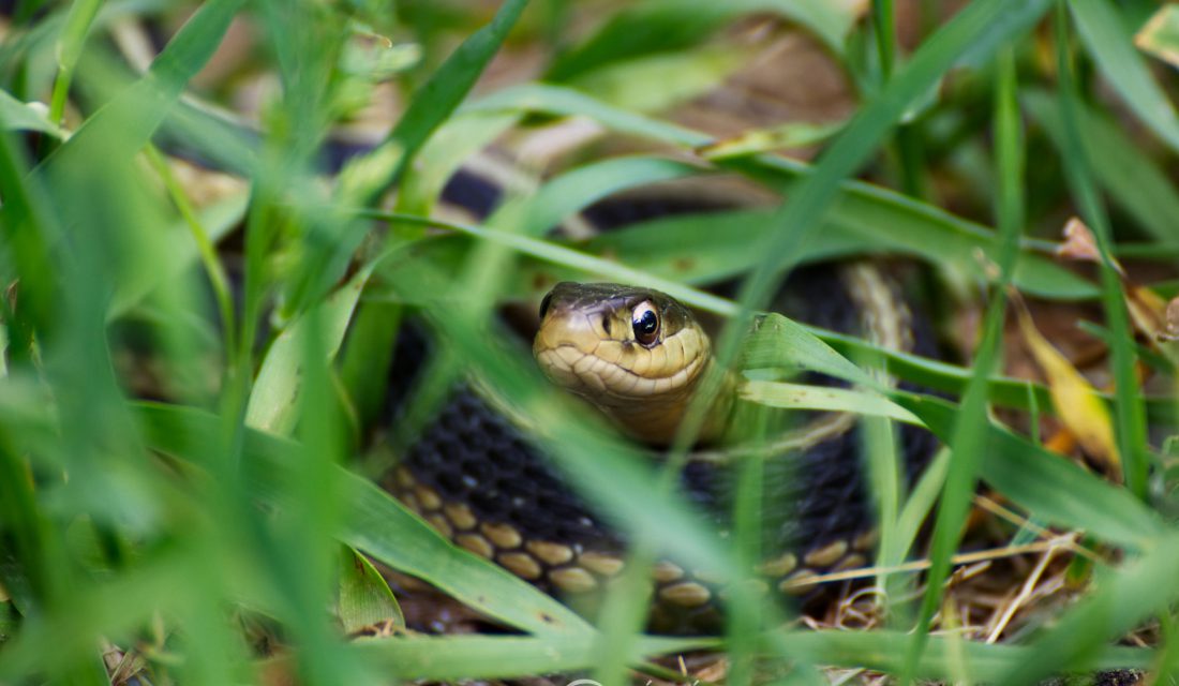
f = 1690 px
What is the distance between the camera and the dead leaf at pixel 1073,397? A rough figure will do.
16 cm.
